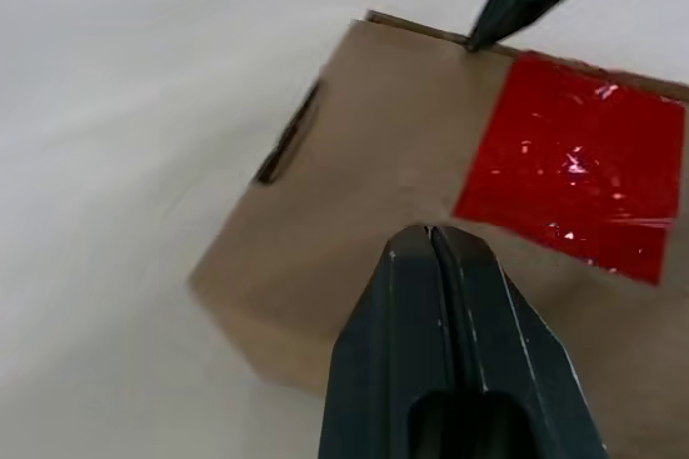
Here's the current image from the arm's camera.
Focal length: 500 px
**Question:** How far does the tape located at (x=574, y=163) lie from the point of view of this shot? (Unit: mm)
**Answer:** 111 mm.

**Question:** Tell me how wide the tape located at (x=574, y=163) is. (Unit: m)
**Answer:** 0.044 m.

